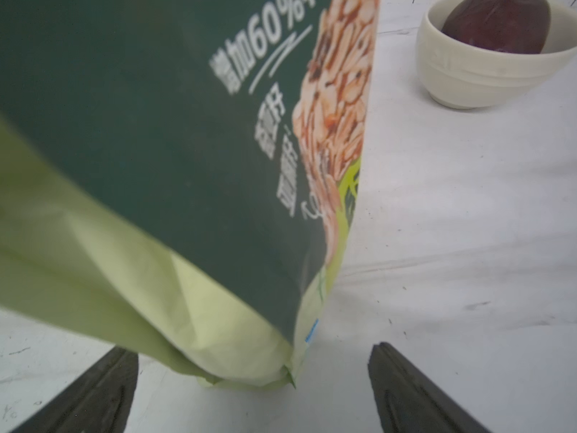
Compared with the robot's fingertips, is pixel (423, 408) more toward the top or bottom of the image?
Bottom.
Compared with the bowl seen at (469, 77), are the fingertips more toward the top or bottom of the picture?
Bottom.
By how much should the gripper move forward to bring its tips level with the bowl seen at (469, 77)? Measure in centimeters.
About 16.6 cm.
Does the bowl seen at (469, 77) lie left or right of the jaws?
Right.
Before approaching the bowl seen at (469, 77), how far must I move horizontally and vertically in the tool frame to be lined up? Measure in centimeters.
Right: 17.6 cm, up: 9.5 cm.
